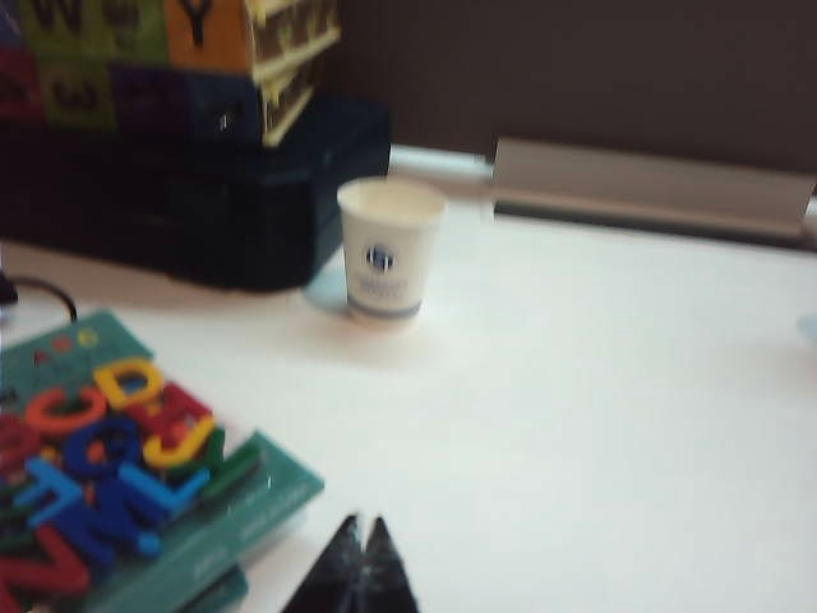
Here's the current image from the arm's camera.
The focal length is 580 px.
fingertips → the dark case @ column 193, row 193 (m) ... 0.353
